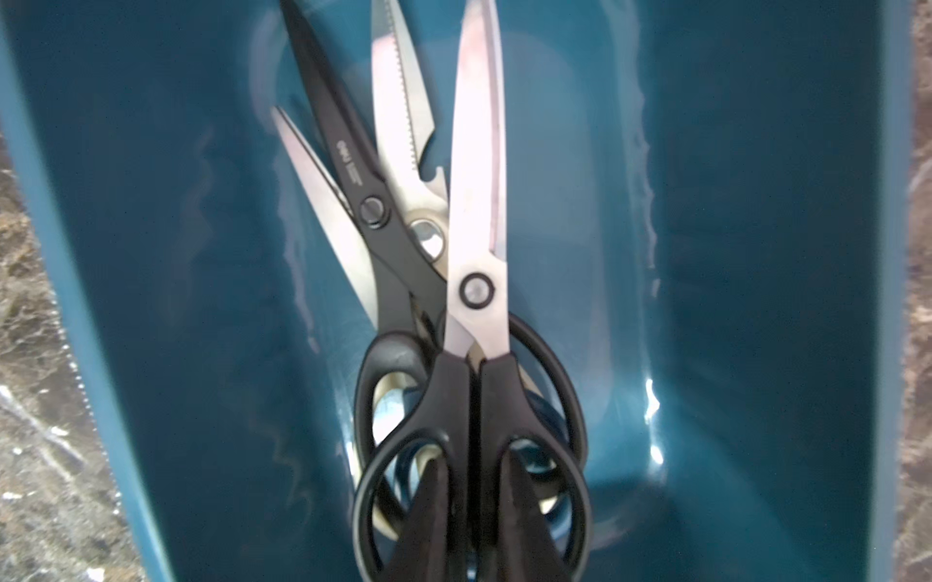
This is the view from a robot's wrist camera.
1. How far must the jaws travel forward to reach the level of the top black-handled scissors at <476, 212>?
about 1 inch
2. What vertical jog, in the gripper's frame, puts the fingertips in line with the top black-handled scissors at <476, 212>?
6.6 cm up
